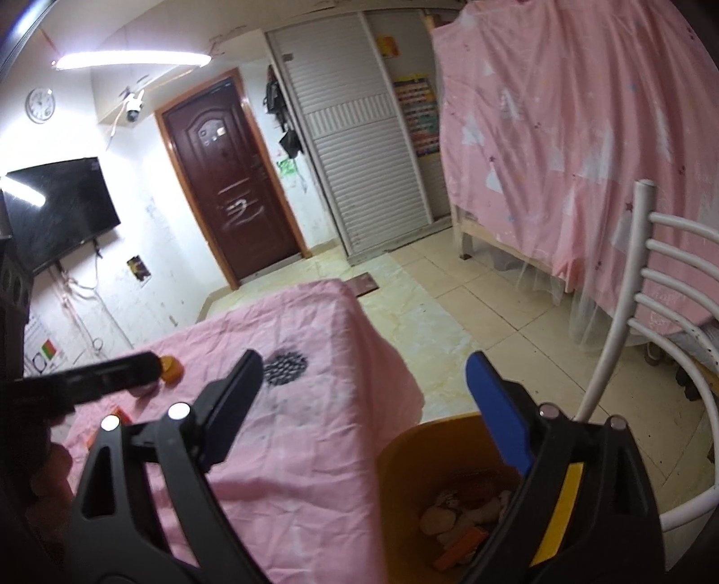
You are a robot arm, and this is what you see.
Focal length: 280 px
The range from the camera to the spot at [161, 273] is 183.0 centimeters.
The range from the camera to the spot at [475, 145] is 121.5 centimeters.
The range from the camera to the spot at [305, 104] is 162.3 centimeters.
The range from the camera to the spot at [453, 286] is 157.6 centimeters.
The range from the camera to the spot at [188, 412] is 6.4 centimeters.
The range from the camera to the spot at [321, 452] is 17.3 centimeters.
